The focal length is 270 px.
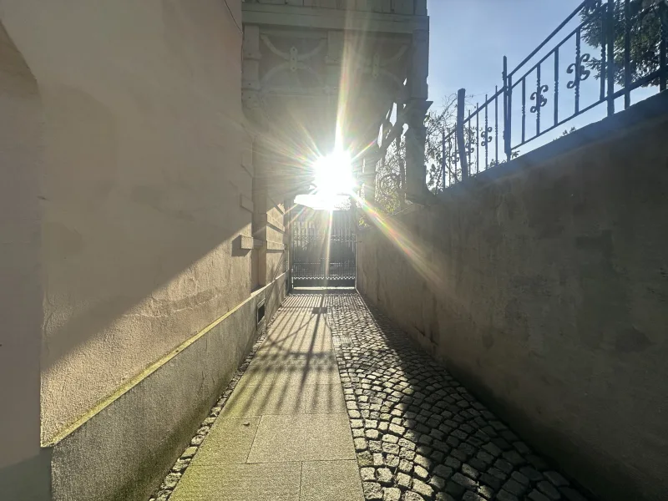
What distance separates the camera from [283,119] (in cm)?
545

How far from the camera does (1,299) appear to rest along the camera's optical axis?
1.21m

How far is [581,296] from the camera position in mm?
1993

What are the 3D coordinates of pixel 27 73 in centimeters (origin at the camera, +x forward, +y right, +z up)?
(126, -140, 81)

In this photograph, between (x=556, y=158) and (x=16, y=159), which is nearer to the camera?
(x=16, y=159)

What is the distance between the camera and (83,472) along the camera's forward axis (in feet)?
4.74

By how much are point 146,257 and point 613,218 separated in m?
3.26

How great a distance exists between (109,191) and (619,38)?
3870 millimetres

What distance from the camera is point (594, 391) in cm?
191

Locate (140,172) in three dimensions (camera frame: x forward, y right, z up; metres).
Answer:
(2.01, -1.41, 0.57)

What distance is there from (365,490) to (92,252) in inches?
94.0

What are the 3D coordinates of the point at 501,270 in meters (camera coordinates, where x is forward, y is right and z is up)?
(2.79, 1.70, -0.20)

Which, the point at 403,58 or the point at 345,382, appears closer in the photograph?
the point at 345,382

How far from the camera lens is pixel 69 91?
1.46m

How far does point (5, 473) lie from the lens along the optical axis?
3.96 ft

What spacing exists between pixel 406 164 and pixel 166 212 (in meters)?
3.64

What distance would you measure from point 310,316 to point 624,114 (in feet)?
21.8

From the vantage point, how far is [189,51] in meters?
2.73

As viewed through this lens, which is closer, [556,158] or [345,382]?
[556,158]

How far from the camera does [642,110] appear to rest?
1.63 m

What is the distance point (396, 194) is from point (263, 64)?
383 centimetres

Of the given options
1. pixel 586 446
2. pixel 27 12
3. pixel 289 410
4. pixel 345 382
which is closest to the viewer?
pixel 27 12

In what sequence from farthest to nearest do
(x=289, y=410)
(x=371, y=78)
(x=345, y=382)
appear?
(x=371, y=78) > (x=345, y=382) > (x=289, y=410)
